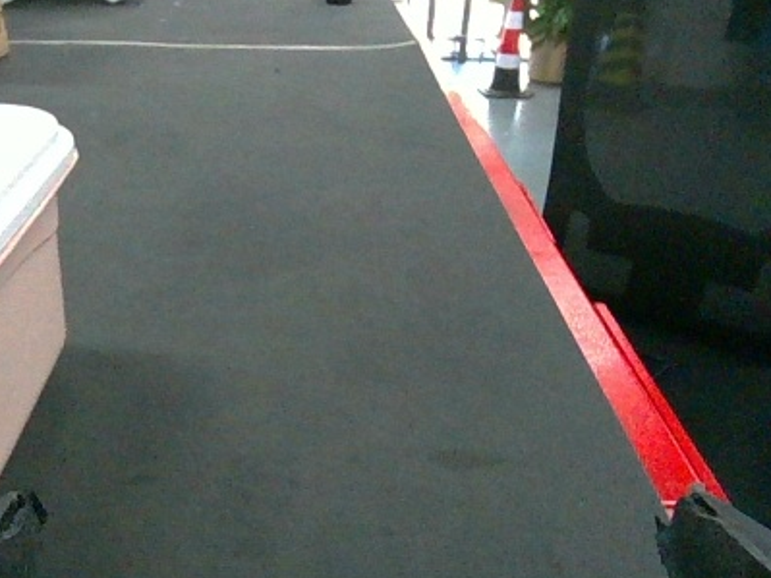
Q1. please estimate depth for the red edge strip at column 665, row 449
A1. 45.6 centimeters

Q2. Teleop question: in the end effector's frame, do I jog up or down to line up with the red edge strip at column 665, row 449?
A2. down

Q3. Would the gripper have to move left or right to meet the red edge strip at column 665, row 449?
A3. right

